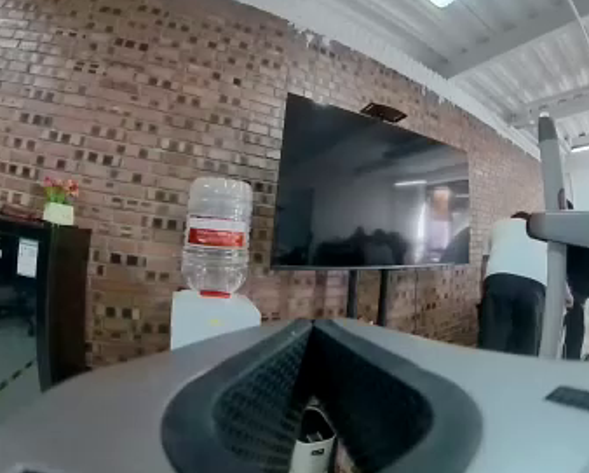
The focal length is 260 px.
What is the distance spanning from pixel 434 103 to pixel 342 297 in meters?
1.93

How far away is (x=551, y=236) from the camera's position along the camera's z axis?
17.2 centimetres

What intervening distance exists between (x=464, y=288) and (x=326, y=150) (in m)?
2.09

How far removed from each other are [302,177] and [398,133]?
632 millimetres

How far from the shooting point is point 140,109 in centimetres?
111.2

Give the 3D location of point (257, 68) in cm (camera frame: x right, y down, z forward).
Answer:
(-23.8, -96.8, 134.0)

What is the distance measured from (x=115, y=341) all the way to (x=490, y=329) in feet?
7.65

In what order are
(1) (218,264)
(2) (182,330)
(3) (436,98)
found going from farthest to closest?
(3) (436,98) > (1) (218,264) > (2) (182,330)

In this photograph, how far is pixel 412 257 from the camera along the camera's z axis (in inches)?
52.25

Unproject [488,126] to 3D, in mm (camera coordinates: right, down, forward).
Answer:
(2371, -1262, 2517)

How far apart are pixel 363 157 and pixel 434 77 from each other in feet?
5.87

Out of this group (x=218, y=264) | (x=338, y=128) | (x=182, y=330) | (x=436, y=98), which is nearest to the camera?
(x=182, y=330)

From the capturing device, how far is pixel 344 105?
1.60 meters

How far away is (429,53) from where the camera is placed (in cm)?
205.2

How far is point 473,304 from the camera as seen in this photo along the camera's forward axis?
235.5 centimetres

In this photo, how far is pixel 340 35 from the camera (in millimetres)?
1572

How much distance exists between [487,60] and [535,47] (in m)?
0.63

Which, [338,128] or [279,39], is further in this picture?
[279,39]

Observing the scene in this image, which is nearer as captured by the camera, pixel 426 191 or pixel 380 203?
pixel 380 203

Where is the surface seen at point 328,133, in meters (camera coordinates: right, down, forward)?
(0.148, -0.453, 1.093)

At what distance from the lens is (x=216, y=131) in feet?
4.20

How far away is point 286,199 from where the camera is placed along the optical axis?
1.04 metres

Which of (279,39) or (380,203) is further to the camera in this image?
(279,39)
